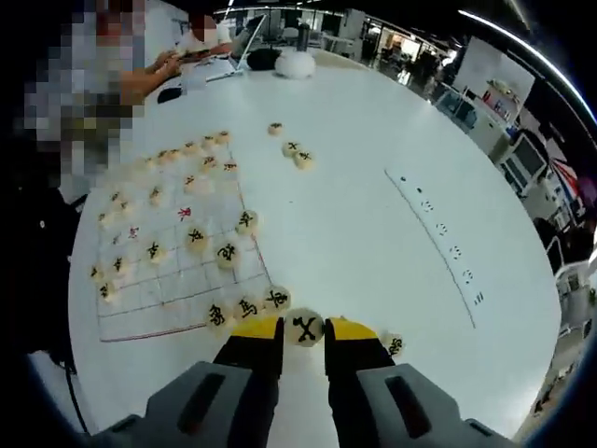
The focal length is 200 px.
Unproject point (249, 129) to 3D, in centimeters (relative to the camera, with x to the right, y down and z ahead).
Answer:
(-9.9, -17.5, 32.1)

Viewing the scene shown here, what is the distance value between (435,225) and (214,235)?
0.297 meters

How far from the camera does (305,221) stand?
0.743ft

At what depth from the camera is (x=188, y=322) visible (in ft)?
0.499

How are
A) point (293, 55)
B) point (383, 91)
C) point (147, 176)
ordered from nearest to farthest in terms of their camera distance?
point (147, 176)
point (293, 55)
point (383, 91)

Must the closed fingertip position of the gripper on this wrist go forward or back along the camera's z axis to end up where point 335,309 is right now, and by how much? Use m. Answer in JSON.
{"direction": "forward", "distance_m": 0.049}

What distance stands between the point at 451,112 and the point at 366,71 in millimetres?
3007

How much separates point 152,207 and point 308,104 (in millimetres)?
387

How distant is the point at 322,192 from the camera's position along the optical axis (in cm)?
25.3

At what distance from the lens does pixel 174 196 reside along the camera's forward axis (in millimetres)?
228

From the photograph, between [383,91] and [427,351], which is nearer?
[427,351]

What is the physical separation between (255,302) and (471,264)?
0.303 m

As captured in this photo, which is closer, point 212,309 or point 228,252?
point 212,309

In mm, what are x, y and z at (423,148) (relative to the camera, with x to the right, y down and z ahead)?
(270, -171, 359)

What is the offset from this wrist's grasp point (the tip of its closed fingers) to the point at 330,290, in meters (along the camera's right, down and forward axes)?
(0.015, 0.009, 0.059)

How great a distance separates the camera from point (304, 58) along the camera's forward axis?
47.0cm

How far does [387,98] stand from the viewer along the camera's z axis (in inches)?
20.29

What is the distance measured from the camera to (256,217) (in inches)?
8.28

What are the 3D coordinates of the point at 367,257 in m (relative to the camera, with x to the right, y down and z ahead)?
(0.070, 0.035, 0.210)

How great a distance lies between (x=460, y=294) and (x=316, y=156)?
0.960 feet

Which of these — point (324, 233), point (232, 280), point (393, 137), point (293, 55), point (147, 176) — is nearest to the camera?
point (232, 280)

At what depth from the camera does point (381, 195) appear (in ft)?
0.858

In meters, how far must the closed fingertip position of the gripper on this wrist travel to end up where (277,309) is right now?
0.052

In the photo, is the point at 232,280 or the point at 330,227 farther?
the point at 330,227

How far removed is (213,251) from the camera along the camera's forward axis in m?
0.195

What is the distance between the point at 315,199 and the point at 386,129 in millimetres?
283

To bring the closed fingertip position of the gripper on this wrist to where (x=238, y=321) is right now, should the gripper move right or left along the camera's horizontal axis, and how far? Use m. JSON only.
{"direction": "left", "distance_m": 0.069}
